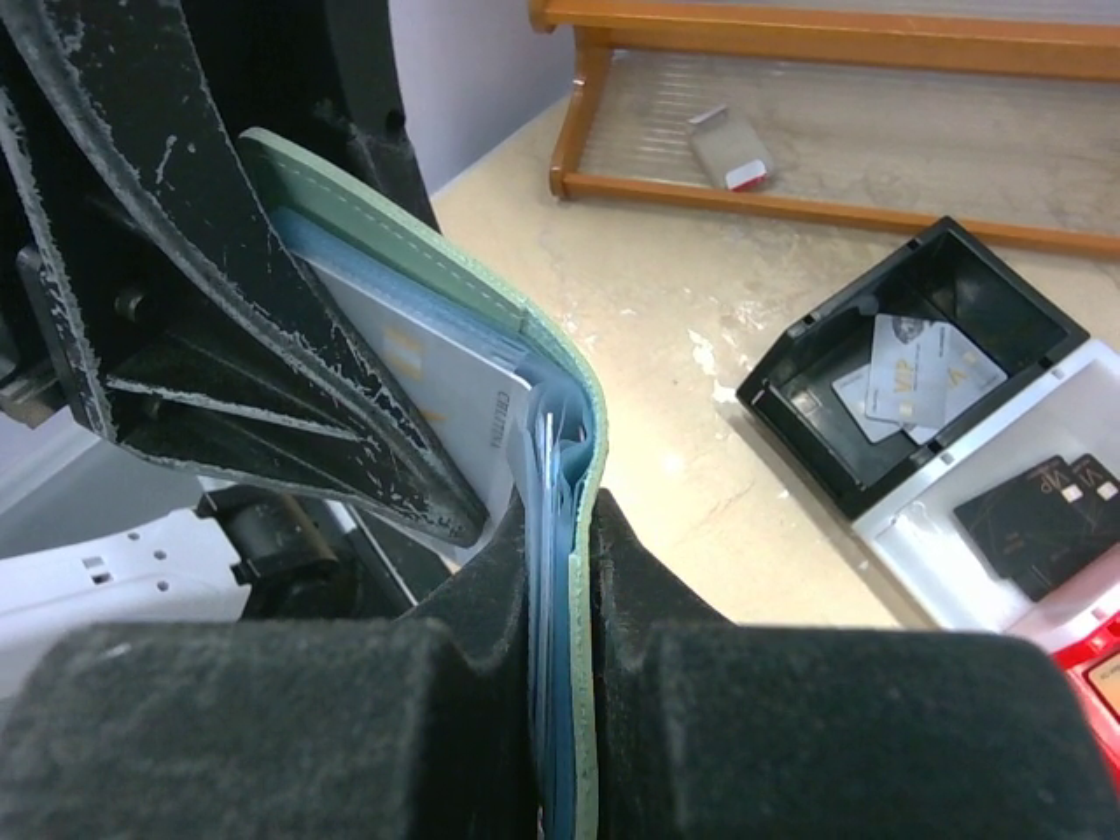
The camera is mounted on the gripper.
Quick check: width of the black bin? 5 inches
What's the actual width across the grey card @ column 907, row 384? 2 inches
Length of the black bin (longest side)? 7 inches
